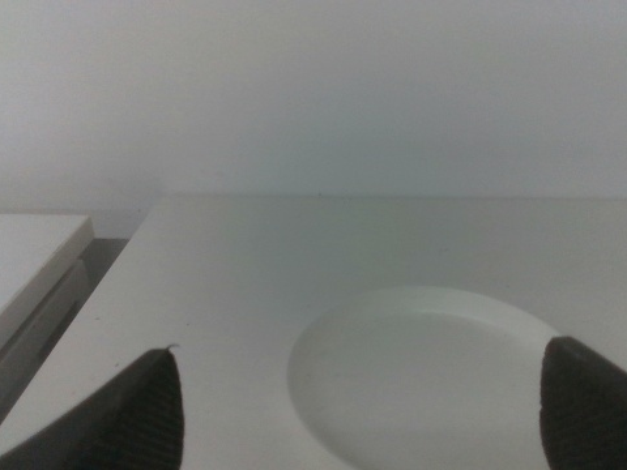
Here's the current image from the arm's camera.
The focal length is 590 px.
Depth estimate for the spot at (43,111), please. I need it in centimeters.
62.7 centimeters or so.
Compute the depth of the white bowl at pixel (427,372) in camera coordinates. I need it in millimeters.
Estimated at 380 millimeters.
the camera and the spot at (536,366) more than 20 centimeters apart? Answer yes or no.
Yes
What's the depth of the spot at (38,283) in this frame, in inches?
Estimated at 19.9 inches.
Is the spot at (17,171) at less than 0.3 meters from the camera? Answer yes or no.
No
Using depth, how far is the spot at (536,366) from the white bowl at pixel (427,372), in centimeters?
I'd say 7.2 centimeters.
